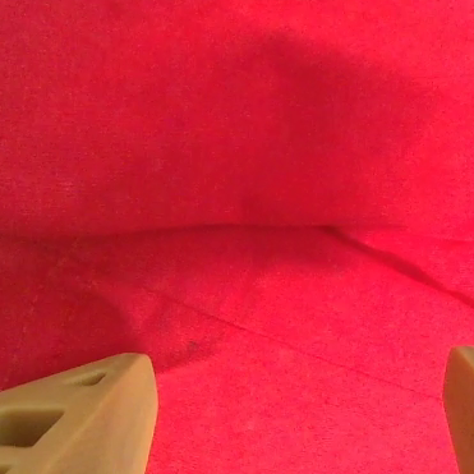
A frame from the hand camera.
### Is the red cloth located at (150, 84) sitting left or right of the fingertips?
left

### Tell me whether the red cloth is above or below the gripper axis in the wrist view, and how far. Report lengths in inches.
1.9 in up

